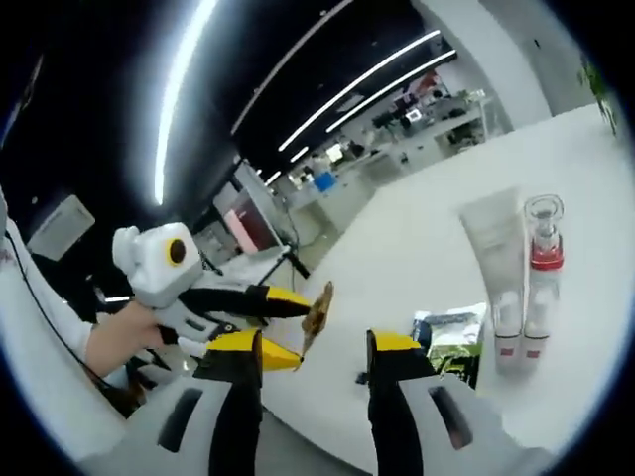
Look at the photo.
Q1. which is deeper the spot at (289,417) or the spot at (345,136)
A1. the spot at (345,136)

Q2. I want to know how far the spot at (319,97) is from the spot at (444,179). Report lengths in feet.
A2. roughly 13.8 ft

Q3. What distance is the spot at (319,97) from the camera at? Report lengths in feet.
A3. roughly 12.4 ft

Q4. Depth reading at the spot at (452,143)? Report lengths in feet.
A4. roughly 7.8 ft

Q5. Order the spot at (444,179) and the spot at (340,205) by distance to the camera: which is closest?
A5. the spot at (444,179)

